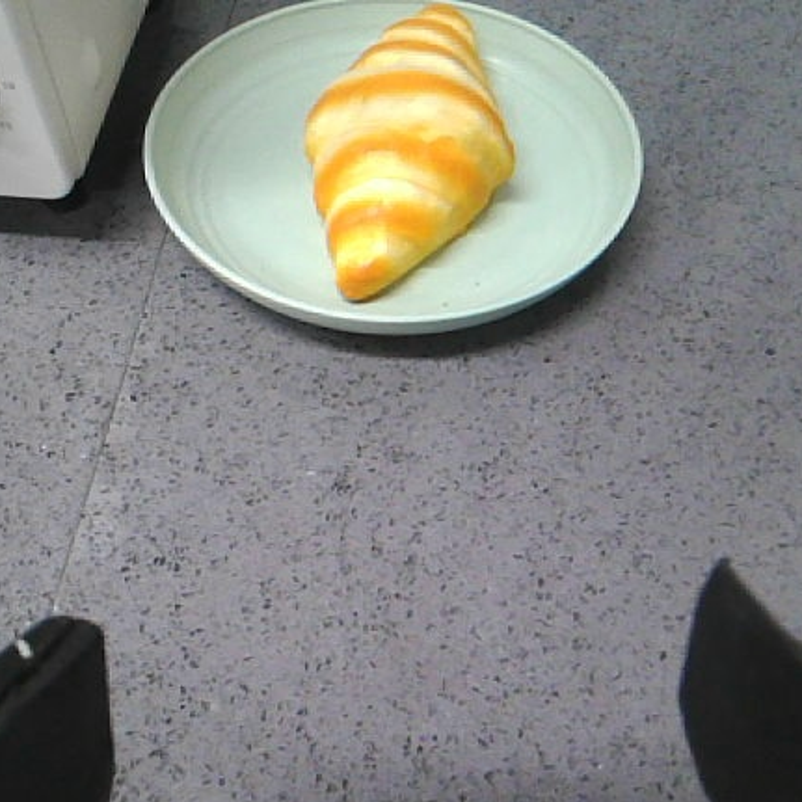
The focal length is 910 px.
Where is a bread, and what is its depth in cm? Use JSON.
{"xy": [408, 147], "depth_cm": 33.9}
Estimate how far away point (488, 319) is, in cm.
32.5
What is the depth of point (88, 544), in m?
0.29
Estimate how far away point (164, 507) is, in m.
0.30
